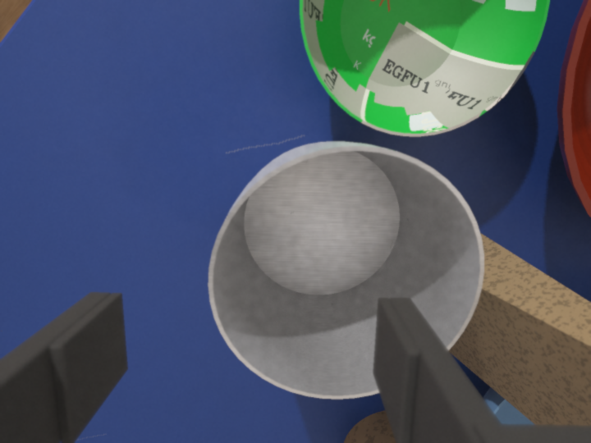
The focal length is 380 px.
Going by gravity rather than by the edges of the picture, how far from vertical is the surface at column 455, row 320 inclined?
2 deg
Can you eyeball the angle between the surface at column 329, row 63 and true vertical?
39 deg
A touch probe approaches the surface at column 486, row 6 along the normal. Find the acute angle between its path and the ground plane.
45 deg
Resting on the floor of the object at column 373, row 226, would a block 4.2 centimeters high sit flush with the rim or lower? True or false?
True
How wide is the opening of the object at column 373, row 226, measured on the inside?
8.2 centimeters
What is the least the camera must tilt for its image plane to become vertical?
72 deg
